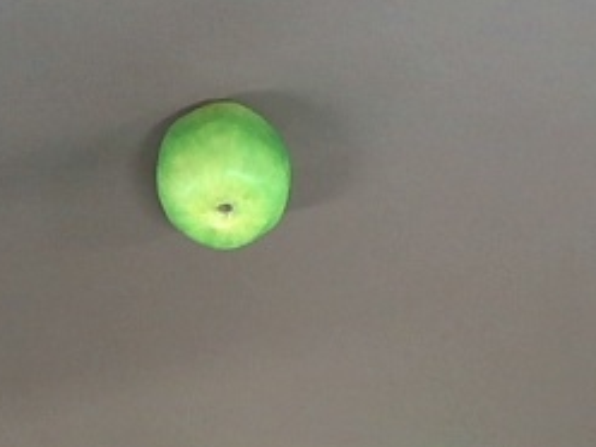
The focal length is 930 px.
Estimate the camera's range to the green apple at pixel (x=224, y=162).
Roughly 51.0 cm.
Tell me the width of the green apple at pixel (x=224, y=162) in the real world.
Around 7.4 cm across.
